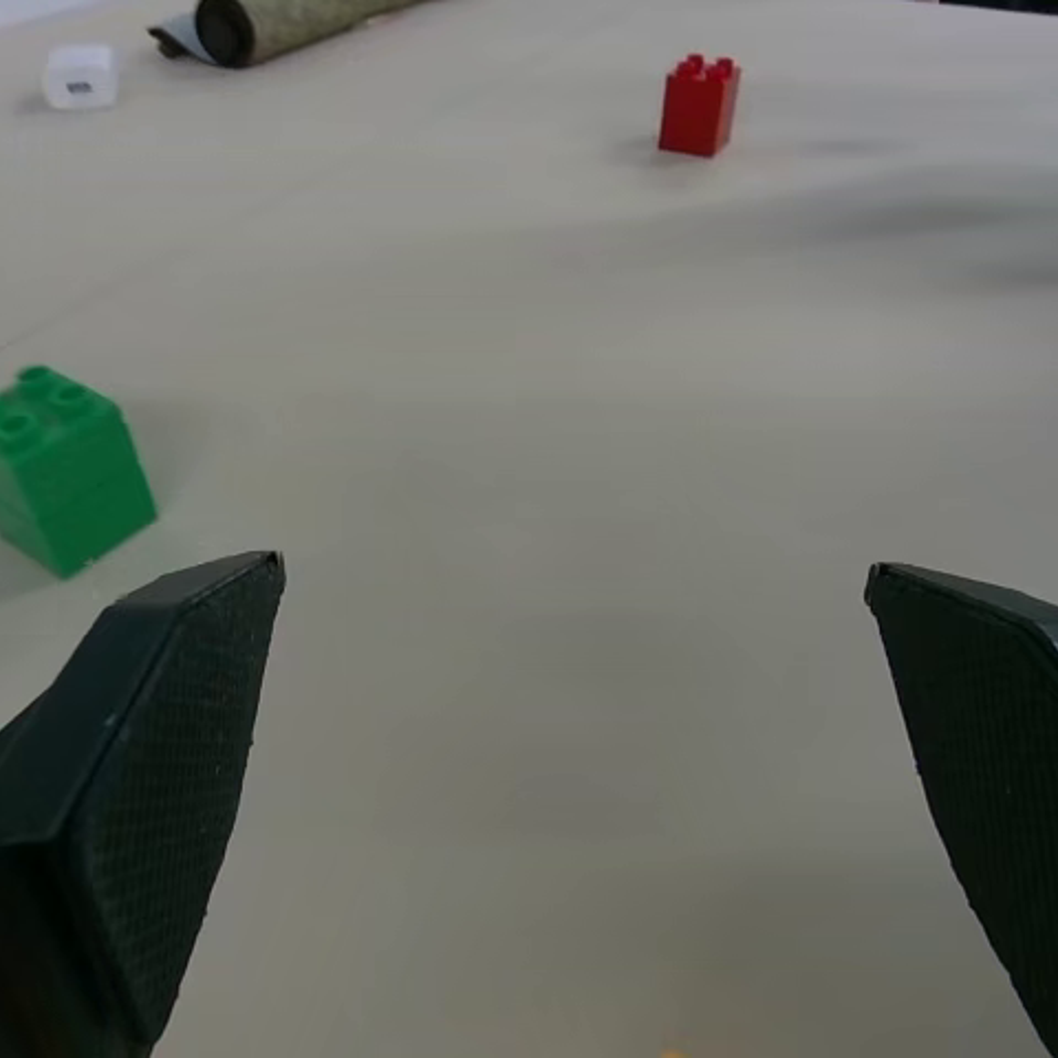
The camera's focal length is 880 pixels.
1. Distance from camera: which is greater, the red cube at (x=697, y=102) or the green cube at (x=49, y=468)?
The red cube
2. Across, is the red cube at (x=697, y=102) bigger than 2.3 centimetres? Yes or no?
Yes
